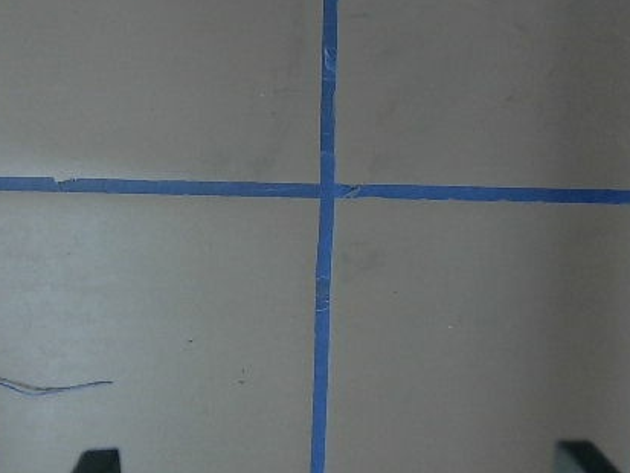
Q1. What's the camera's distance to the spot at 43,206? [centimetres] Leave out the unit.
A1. 49.0

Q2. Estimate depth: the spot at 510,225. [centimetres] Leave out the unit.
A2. 50.5

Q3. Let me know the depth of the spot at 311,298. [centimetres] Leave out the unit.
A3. 50.8

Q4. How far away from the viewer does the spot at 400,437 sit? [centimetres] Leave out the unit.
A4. 52.4

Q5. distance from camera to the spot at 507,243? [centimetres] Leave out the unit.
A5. 50.7

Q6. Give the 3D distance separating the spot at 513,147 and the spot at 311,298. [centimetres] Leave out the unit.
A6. 17.6

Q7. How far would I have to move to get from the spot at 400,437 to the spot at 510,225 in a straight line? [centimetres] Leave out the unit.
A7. 17.2

